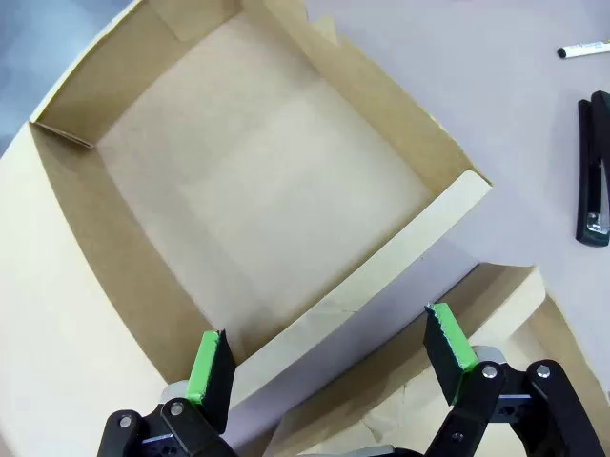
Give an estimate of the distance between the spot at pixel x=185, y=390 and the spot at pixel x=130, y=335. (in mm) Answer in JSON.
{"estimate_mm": 84}
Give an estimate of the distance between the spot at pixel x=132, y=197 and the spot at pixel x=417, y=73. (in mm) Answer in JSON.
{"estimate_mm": 250}
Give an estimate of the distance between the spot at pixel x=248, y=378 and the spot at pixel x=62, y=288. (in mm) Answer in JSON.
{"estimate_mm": 123}
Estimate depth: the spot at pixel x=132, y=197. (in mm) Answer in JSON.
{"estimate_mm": 260}
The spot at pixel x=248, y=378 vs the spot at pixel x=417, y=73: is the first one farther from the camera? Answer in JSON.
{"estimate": false}
